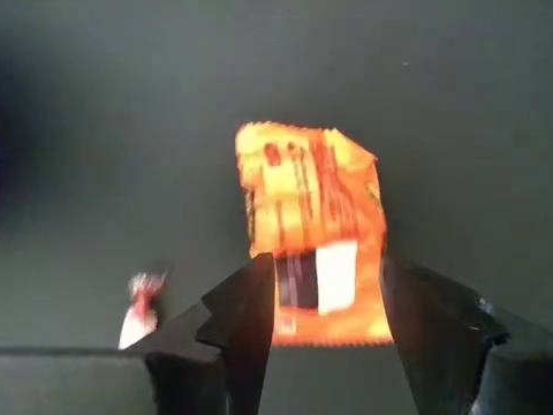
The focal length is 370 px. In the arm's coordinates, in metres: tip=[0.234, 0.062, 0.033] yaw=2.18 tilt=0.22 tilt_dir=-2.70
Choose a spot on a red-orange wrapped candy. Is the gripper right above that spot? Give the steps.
Red-orange wrapped candy: pixel (311, 219)
Spot straight below the gripper: (319, 257)
Offset right in the image ≈ -0.002 m
Offset up in the image ≈ 0.014 m
Image right, in the arm's axes = (cos(yaw), sin(yaw)) = (cos(2.18), sin(2.18)) = (-0.572, 0.820)
Image up, in the arm's axes = (-sin(yaw), cos(yaw)) = (-0.820, -0.572)
Move = offset right × image right + offset up × image up = -0.002 × (-0.572, 0.820) + 0.014 × (-0.820, -0.572) = (-0.010, -0.010) m
New position = tip + move = (0.234, 0.062) + (-0.010, -0.010) = (0.224, 0.052) m
Distance to move = √((-0.010)² + (-0.010)²) = 0.014 m
Lined up (within 0.02 m)? 0.014 < 0.02, so yes
